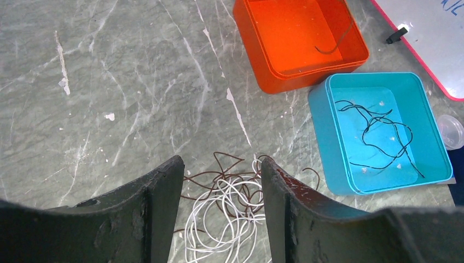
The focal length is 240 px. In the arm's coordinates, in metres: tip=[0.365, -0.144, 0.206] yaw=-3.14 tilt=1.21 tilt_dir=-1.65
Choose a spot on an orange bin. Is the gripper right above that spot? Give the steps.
Orange bin: pixel (303, 41)
Where the gripper would land: (198, 186)
Offset right in the image ≈ 0.179 m
Offset up in the image ≈ 0.268 m
Image right, in the arm's axes = (cos(yaw), sin(yaw)) = (cos(-3.14), sin(-3.14)) = (-1.000, -0.002)
Image up, in the arm's axes = (-sin(yaw), cos(yaw)) = (0.002, -1.000)
Move = offset right × image right + offset up × image up = 0.179 × (-1.000, -0.002) + 0.268 × (0.002, -1.000) = (-0.178, -0.268) m
New position = tip + move = (0.365, -0.144) + (-0.178, -0.268) = (0.187, -0.412) m
Length of the move = √((-0.178)² + (-0.268)²) = 0.322 m
Lined up (within 0.02 m)? 0.322 ≥ 0.02, so no
